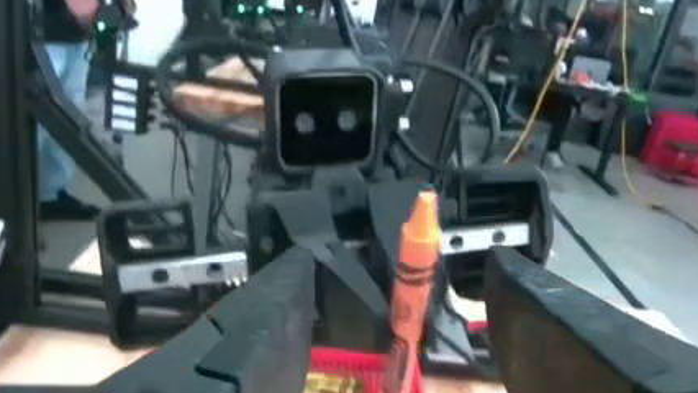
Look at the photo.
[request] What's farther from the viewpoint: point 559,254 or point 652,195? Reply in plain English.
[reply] Of point 559,254 and point 652,195, the one sitting further away is point 652,195.
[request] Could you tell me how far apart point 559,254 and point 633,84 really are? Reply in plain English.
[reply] The straight-line distance between point 559,254 and point 633,84 is 2.08 metres.
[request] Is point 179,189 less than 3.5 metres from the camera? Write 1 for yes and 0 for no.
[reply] 1
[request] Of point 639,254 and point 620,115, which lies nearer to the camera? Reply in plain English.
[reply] In this photo, of point 639,254 and point 620,115, the one closer to the camera is point 639,254.
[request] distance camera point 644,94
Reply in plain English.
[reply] The distance from the camera to point 644,94 comes out to 4.05 metres.
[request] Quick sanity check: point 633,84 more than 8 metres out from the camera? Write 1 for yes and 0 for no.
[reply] 0
